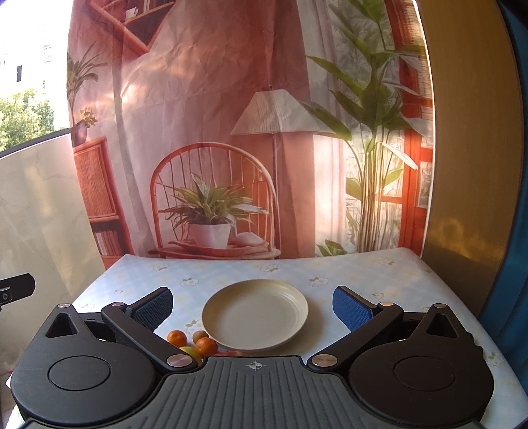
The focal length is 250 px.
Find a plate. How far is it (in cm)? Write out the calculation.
Location: (259, 314)
Edge pixels: (201, 317), (307, 313)
Size in the image = sqrt((307 - 201)^2 + (317 - 313)^2) = 106 px
True size: about 19.3 cm
Distance from the camera = focal length * true size / size in the image = 250 * 19.3 / 106 = 45.5 cm
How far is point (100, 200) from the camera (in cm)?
77.6
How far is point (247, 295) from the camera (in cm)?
50.8
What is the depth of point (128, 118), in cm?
64.8
